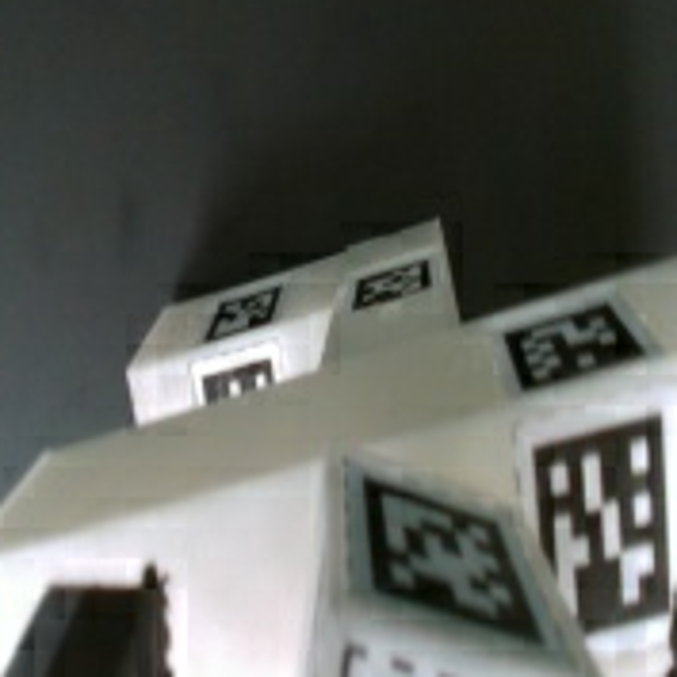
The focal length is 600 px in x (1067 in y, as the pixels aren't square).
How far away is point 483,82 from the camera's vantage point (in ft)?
0.59

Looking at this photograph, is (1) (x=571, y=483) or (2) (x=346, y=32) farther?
(2) (x=346, y=32)

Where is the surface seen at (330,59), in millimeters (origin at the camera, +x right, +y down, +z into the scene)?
(-2, -48, 183)

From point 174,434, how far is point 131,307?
0.10 metres

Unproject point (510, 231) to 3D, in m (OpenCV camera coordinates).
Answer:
(0.053, -0.019, 0.184)

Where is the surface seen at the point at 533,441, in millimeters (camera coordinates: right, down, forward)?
(29, 9, 87)

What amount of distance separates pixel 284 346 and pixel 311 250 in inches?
1.64

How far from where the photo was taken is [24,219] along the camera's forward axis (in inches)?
7.92

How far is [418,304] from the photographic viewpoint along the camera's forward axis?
128mm

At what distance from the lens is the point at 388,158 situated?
0.19 metres

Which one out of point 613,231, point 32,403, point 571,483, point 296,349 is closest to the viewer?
point 571,483

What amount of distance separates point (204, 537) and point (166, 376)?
6.9 cm

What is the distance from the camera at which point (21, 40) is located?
19.2 centimetres

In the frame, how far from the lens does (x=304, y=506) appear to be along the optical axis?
0.09 meters

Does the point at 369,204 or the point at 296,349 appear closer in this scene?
the point at 296,349

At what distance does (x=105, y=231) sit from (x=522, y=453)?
0.15 m

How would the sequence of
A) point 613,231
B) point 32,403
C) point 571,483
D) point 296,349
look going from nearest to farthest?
point 571,483, point 296,349, point 613,231, point 32,403

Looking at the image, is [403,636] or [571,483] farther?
[571,483]

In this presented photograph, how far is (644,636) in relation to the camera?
0.301 ft

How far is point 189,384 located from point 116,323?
0.06m

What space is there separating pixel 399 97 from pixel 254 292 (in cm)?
5.5

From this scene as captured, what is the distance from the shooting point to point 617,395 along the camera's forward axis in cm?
8.6

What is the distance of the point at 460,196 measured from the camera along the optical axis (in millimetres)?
185
